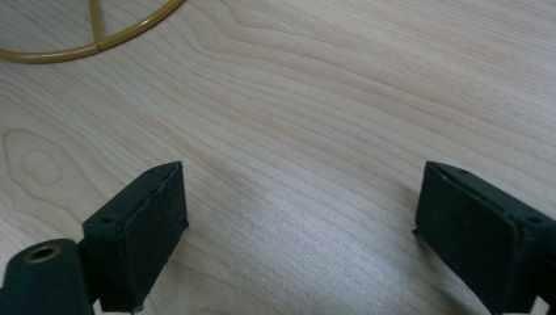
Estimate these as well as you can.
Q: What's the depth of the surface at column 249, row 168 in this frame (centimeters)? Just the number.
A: 11.6
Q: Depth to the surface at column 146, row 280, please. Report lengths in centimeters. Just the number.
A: 6.8
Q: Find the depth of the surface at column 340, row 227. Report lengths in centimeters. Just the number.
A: 10.2
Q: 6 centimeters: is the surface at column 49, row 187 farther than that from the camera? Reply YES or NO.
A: YES
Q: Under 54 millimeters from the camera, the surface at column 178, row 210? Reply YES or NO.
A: NO
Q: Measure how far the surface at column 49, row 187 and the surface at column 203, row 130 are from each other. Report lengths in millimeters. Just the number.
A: 68
